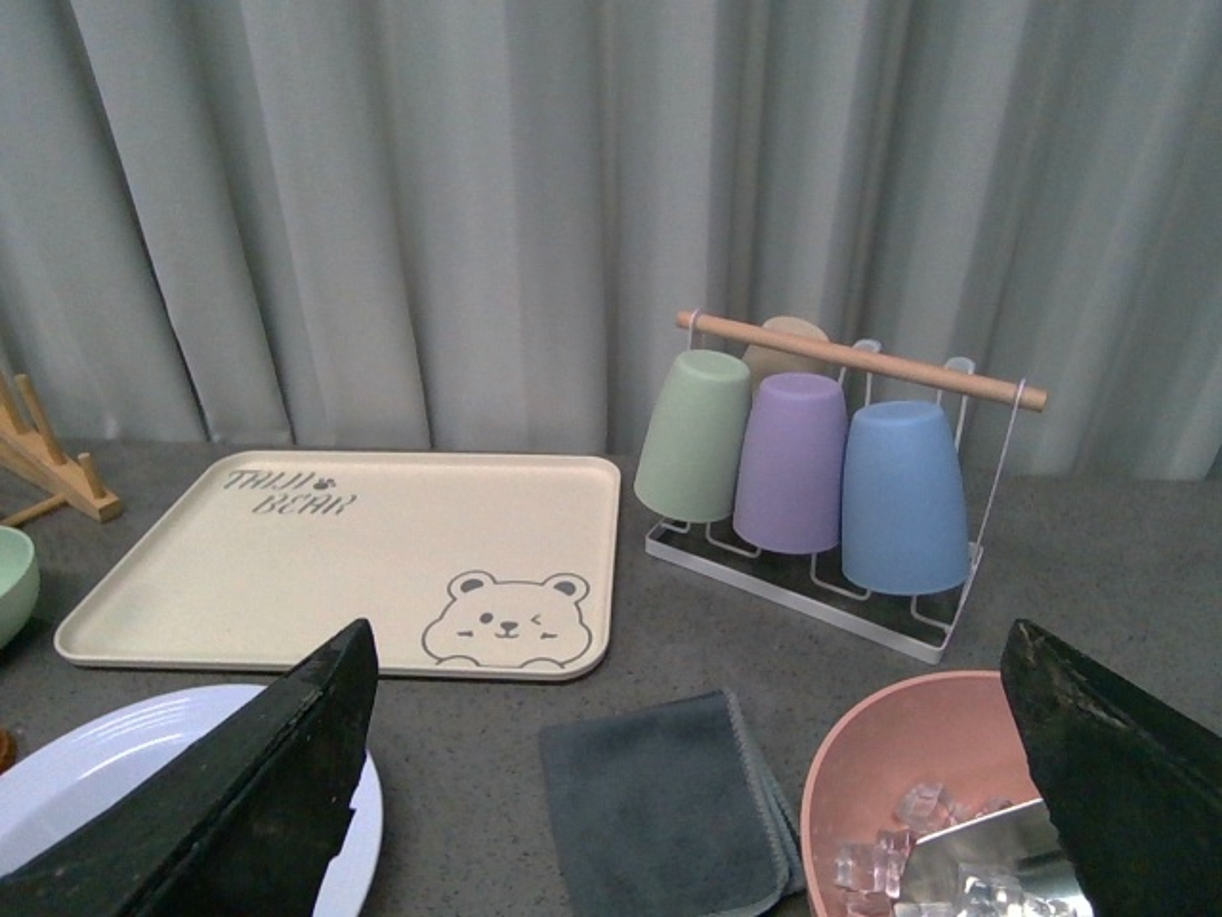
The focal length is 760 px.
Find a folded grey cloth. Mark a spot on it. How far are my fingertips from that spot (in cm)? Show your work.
Where the fingertips would meet: pixel (671, 638), depth ≈ 10.0 cm
Folded grey cloth: pixel (659, 805), depth ≈ 40.4 cm
Ahead = object depth − fingertip depth = 40.4 − 10.0 = 30.4 cm
Right of the fingertips ≈ 1.8 cm
Down from the fingertips ≈ 15.7 cm
Total distance = √(ahead² + right² + down²) = √(30.4² + 1.8² + 15.7²) = 34.3 cm
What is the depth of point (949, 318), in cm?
65.3
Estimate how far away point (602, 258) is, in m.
0.67
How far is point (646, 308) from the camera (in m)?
0.69
